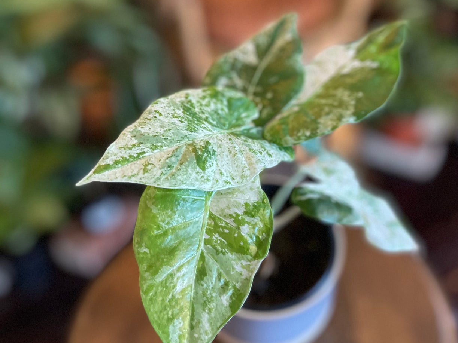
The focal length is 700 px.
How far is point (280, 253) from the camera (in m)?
0.745
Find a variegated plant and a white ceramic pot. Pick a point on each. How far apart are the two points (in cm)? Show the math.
Variegated plant: at (229, 162), depth ≈ 52.2 cm
White ceramic pot: at (287, 317), depth ≈ 69.3 cm
Gap across the image ≈ 17.4 cm
Depth gap = 69.3 - 52.2 = 17.1 cm
Distance = sqrt(gap across the image^2 + depth gap^2) = sqrt(17.4^2 + 17.1^2) = 24.4 cm
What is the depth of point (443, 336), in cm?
83.0
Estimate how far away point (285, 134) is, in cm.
58.9
